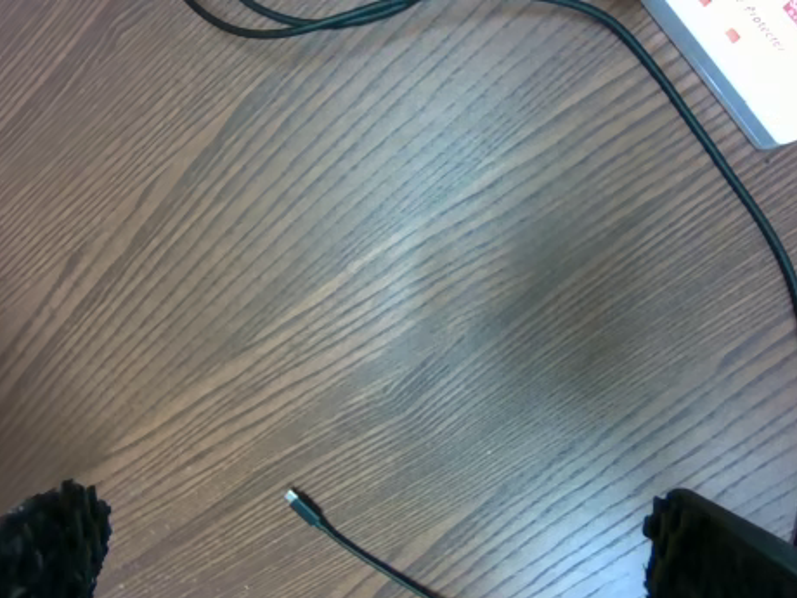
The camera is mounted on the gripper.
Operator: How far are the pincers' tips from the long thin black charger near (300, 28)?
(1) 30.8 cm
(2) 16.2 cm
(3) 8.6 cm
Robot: 1
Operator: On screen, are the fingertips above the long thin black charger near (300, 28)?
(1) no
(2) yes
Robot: 1
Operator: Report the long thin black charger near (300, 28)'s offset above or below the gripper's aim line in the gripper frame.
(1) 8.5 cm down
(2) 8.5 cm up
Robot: 2
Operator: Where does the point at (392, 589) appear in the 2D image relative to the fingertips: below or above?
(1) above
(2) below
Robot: 2
